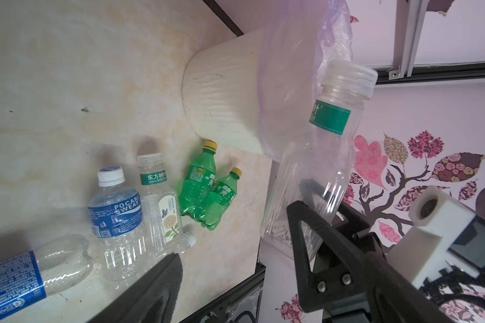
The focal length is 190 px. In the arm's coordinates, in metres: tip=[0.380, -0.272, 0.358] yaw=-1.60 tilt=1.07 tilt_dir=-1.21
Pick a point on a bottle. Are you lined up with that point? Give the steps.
Bottle: pixel (43, 272)
Where the gripper would land, going straight down: (52, 178)
Gap right in the image ≈ -0.026 m
Gap up in the image ≈ -0.094 m
Image right, in the arm's axes = (cos(yaw), sin(yaw)) = (cos(-1.60), sin(-1.60)) = (-0.029, -1.000)
Image up, in the arm's axes = (-sin(yaw), cos(yaw)) = (1.000, -0.029)
Move = gap right × image right + gap up × image up = -0.026 × (-0.029, -1.000) + (-0.094) × (1.000, -0.029) = (-0.093, 0.029) m
Goal = tip + move = (0.380, -0.272) + (-0.093, 0.029) = (0.287, -0.243) m
Distance to move = √((-0.093)² + 0.029²) = 0.097 m
Lined up (within 0.02 m)? 0.097 ≥ 0.02, so no
